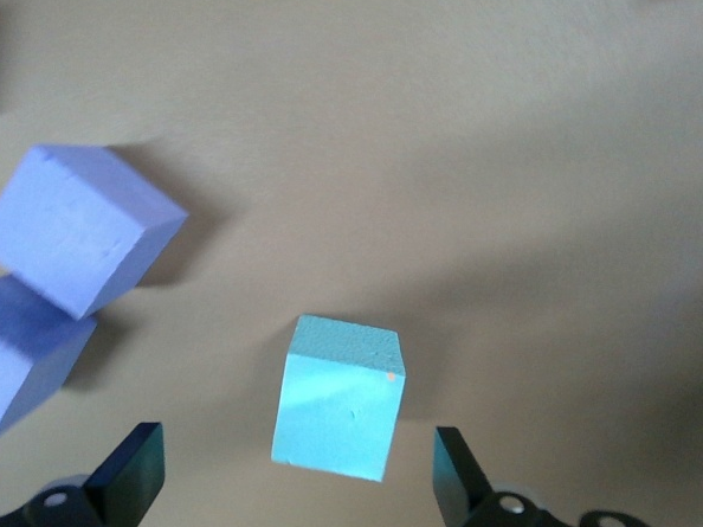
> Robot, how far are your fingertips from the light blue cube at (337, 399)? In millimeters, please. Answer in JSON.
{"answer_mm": 63}
